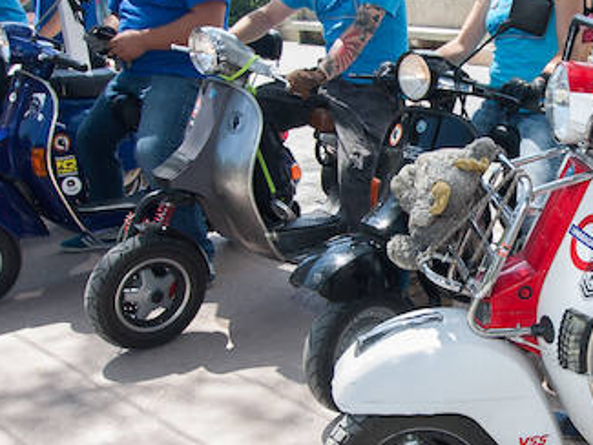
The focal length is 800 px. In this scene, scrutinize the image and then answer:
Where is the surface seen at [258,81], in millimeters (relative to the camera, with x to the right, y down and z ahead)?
(-159, -666, 3902)

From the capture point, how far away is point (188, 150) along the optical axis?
3.85m

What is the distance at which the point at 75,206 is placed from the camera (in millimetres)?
4472

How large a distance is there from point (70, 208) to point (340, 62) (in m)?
1.70

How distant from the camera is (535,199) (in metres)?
2.08

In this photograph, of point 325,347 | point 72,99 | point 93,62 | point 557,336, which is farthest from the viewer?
point 93,62

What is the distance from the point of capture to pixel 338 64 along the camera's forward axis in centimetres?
360

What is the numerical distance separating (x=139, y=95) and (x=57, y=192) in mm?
639

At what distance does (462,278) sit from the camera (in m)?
2.29

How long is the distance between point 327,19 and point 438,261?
1847 mm

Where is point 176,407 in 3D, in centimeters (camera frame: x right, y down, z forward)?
(-44, 72, 332)

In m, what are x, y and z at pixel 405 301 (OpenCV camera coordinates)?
(0.43, 0.31, 3.08)

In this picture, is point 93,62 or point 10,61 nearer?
point 10,61

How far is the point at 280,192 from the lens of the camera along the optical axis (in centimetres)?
402

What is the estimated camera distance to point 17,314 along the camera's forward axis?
4.40 metres

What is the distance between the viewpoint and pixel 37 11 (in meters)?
7.11

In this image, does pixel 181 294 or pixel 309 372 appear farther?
pixel 181 294

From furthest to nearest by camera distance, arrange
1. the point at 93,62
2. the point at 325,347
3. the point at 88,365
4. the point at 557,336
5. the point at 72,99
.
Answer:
the point at 93,62 → the point at 72,99 → the point at 88,365 → the point at 325,347 → the point at 557,336

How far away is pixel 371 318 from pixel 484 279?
859 millimetres

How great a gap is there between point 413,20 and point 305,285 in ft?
63.3

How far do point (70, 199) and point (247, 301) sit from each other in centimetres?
103

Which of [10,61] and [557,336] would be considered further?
[10,61]

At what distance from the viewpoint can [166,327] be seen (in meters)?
3.86
